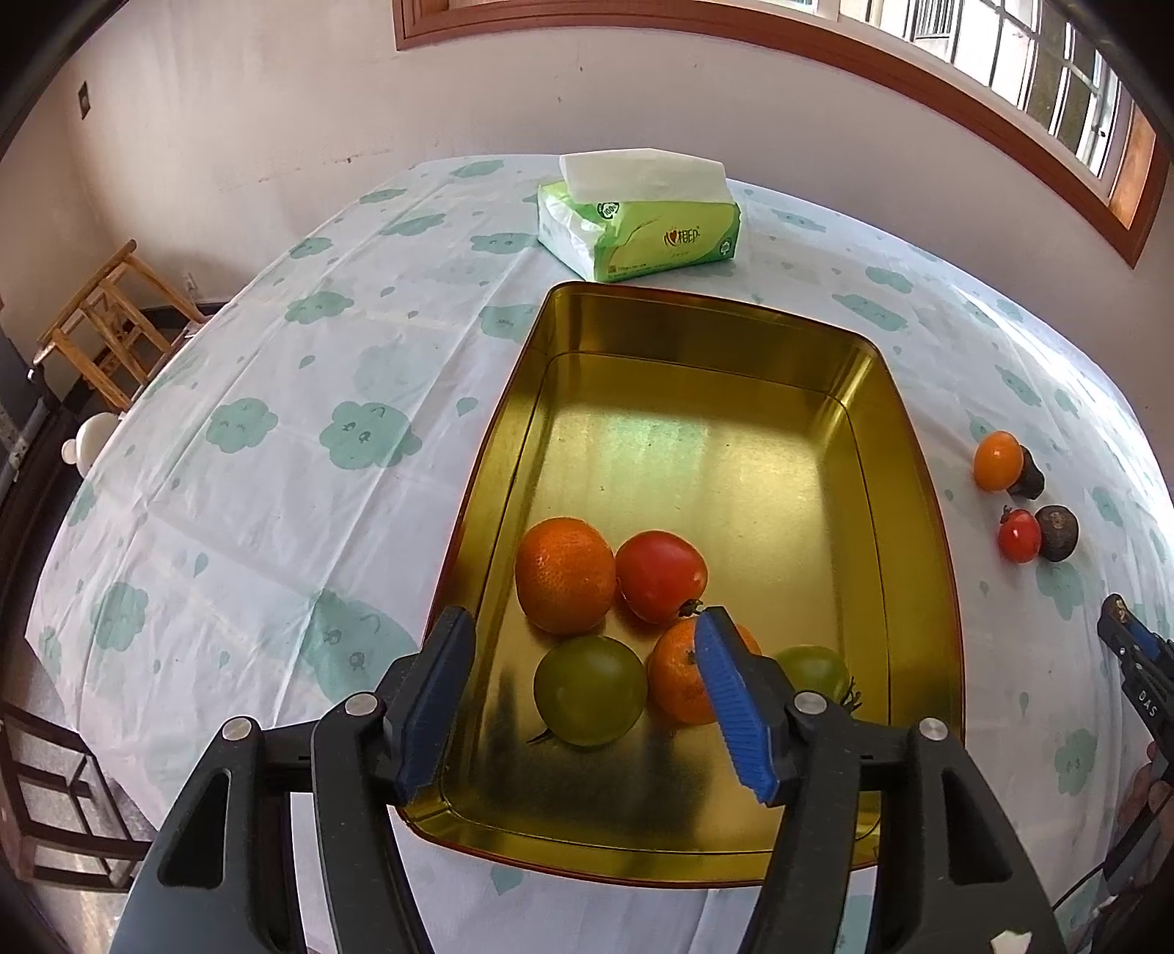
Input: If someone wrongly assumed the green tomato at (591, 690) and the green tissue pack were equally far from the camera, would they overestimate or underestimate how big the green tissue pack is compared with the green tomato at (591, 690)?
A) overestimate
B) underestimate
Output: B) underestimate
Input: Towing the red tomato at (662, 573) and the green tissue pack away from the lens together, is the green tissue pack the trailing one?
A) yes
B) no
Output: B) no
